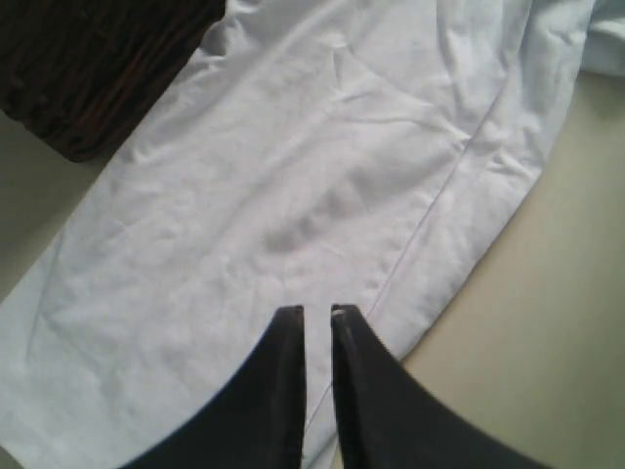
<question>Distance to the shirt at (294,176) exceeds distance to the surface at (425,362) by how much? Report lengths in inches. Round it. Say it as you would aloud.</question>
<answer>Two inches</answer>
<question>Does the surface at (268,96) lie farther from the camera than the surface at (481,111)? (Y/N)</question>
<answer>Y</answer>
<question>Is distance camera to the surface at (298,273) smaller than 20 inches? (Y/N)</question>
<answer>Y</answer>
